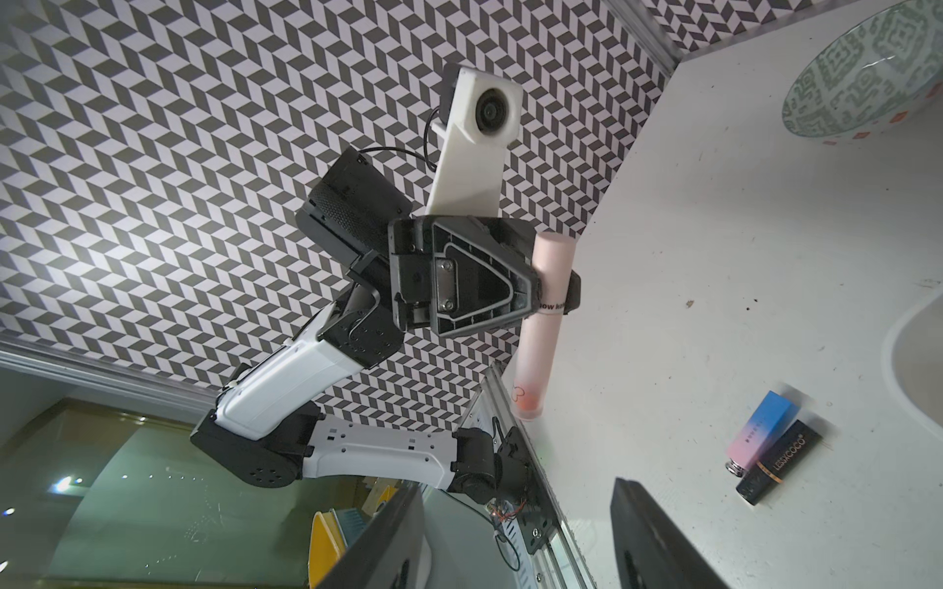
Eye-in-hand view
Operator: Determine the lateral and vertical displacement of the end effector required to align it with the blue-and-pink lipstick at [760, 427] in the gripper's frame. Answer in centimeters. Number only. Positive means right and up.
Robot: 22.7, -12.9
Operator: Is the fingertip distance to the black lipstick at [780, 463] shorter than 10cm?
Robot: No.
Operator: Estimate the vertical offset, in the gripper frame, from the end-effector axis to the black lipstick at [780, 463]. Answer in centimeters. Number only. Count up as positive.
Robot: -14.0
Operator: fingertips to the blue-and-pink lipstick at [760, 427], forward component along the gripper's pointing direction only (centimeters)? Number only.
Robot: 15.5
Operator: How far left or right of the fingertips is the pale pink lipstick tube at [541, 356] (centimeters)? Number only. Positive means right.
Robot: 1.8
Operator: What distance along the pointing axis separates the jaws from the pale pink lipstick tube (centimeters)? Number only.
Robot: 7.4
